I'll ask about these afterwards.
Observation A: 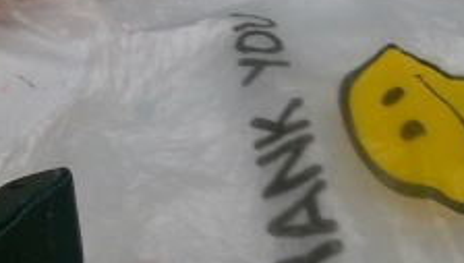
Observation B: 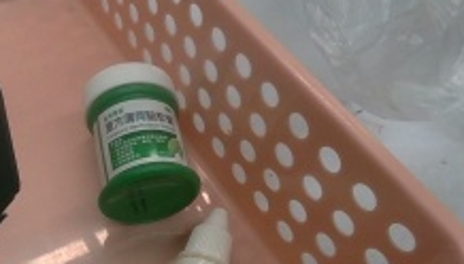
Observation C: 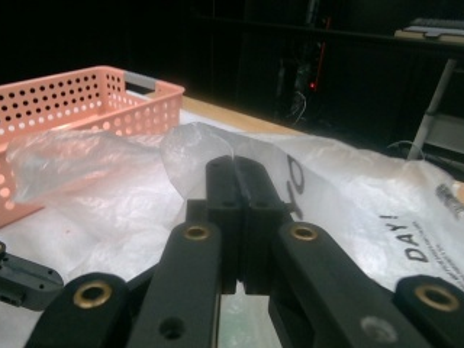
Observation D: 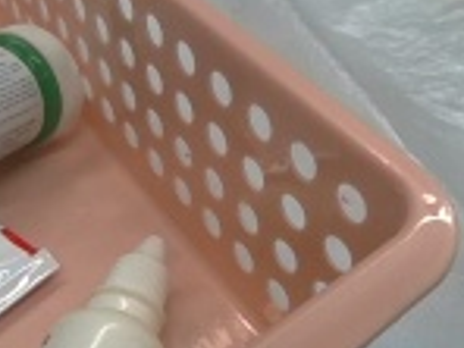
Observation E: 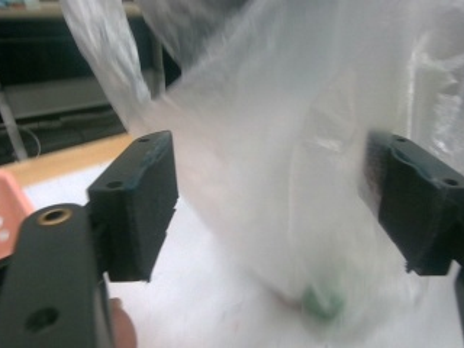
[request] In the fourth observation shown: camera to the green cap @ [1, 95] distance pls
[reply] About 0.203 m.
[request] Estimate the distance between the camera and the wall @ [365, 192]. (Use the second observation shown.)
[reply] I'd say 0.135 m.
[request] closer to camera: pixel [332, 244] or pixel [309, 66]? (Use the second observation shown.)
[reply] Closer: pixel [332, 244]
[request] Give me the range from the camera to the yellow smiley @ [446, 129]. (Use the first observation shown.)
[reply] Its depth is about 0.188 m.
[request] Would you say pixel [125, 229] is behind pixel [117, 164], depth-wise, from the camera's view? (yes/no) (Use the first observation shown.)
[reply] no
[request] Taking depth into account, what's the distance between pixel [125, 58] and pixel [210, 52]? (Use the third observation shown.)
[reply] Around 0.405 m, point to point.
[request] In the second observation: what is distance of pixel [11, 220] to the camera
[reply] Roughly 0.182 m from the viewpoint.
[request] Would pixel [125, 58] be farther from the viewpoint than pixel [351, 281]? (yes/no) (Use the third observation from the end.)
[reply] yes
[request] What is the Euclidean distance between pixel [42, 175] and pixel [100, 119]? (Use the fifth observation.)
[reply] I'd say 1.672 m.
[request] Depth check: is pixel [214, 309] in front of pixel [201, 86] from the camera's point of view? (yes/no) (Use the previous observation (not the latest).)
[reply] no
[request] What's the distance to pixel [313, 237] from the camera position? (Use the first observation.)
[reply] Pixel [313, 237] sits about 0.167 m away.
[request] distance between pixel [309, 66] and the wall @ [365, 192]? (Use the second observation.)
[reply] Around 0.144 m, point to point.
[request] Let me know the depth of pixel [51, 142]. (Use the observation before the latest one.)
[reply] I'd estimate 0.242 m.
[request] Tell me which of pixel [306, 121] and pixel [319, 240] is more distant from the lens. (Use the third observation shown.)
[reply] It would be pixel [306, 121].
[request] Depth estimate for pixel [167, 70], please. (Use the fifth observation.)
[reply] Estimated at 1.804 m.
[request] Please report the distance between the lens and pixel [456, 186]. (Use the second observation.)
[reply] Estimated at 0.233 m.
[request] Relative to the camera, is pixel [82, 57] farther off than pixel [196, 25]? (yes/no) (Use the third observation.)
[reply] no
